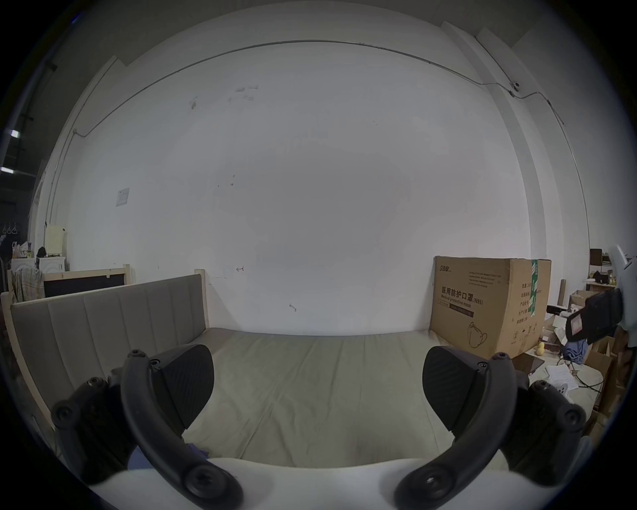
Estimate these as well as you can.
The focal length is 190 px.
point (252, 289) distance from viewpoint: 1102 mm
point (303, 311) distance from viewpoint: 1106 mm
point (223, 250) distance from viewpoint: 1099 mm
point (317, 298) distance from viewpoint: 1107 mm
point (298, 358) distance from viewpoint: 800 mm
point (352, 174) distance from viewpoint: 1104 mm
